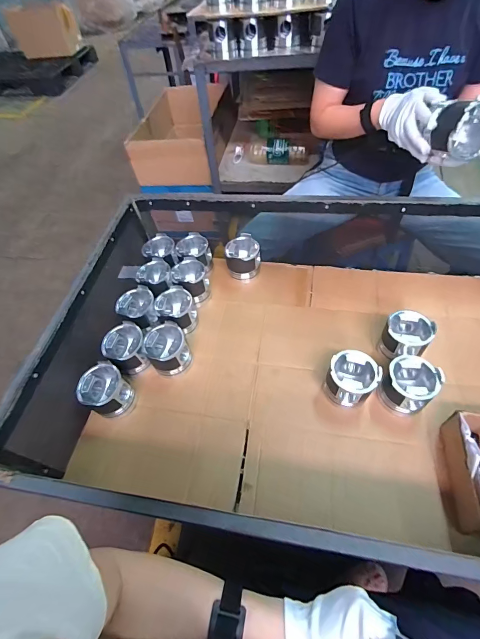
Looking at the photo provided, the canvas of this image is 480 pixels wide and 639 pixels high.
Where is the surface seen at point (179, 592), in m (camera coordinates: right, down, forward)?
(-0.067, 0.301, 0.365)

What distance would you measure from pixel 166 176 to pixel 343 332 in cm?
110.6

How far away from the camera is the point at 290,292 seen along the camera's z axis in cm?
96.6

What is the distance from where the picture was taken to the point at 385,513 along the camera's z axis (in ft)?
2.045

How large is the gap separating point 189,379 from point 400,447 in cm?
48.8

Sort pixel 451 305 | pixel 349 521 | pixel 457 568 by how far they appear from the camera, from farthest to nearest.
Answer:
1. pixel 451 305
2. pixel 349 521
3. pixel 457 568

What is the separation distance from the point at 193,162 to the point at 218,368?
1.043 m

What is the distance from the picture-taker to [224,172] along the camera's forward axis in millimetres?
1500

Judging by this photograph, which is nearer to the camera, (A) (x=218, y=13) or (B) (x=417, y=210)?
(B) (x=417, y=210)

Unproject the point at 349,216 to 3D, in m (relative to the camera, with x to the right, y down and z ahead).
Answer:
(0.352, -0.333, 1.070)

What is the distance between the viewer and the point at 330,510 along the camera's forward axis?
64.1 cm

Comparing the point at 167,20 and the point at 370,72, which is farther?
the point at 167,20

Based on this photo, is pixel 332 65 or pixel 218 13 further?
pixel 218 13

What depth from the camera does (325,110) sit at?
0.872m

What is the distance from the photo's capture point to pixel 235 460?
0.695 meters

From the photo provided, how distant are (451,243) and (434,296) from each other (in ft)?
0.563

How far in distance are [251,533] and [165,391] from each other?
421mm

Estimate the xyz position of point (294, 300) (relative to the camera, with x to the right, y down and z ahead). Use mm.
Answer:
(154, -55, 945)

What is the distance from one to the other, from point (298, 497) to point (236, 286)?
0.583m

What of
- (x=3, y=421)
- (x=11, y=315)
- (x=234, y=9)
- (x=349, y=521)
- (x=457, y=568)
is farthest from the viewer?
(x=11, y=315)

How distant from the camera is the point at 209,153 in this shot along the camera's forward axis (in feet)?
4.462

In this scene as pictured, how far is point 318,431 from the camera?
2.368 feet

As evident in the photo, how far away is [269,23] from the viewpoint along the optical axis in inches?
41.75
